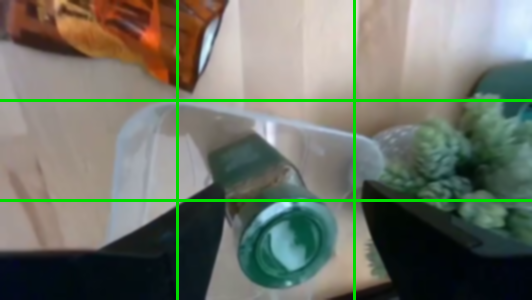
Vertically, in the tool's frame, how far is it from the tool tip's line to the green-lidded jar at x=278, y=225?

Should be 0.5 inches down.

